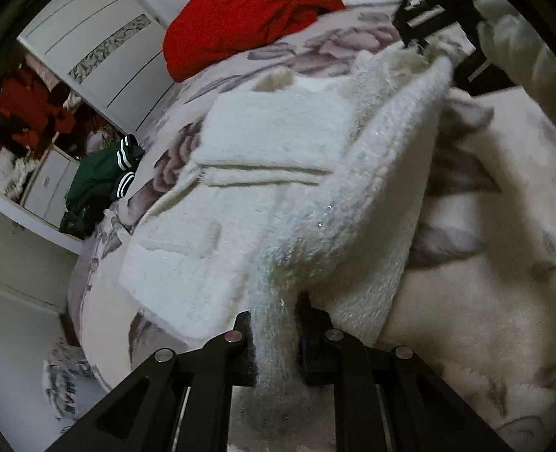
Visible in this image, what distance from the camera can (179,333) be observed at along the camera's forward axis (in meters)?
0.237

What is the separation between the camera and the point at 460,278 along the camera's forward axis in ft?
0.510

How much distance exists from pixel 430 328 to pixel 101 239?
0.778m

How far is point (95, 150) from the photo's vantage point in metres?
1.105

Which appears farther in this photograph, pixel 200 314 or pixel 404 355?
pixel 200 314

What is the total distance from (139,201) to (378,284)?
0.549 metres

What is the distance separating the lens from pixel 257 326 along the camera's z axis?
0.274 feet

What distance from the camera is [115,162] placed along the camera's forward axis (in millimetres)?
574

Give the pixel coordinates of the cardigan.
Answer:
(277, 188)

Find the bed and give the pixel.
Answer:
(480, 314)

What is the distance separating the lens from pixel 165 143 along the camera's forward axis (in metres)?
0.575

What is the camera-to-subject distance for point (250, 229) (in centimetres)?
26.9

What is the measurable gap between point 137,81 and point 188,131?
124.3 cm

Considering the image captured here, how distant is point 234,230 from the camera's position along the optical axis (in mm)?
277

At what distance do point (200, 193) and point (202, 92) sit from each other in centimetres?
54.1

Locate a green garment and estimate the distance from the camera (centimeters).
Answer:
[100,181], 54.5 centimeters

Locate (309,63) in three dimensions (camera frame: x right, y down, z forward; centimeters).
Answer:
(7.8, -41.6, 46.4)

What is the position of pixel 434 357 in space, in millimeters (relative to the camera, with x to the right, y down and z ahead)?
(136, 113, 136)

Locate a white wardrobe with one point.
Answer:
(92, 55)

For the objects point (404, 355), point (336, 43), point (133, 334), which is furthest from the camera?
point (336, 43)

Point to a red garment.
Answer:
[240, 21]

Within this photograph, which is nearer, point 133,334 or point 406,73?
point 406,73
